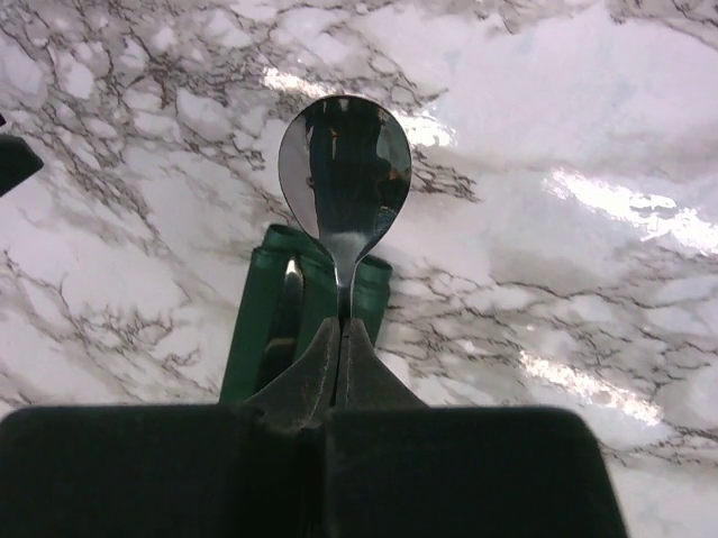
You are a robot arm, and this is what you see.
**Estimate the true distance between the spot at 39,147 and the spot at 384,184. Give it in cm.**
28.8 centimeters

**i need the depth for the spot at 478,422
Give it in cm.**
3.3 centimeters

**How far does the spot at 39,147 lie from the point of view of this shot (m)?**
0.298 meters

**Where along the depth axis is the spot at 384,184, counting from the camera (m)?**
0.127 meters

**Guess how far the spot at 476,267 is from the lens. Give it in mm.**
239 millimeters

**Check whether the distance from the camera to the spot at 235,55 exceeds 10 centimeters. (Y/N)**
Y

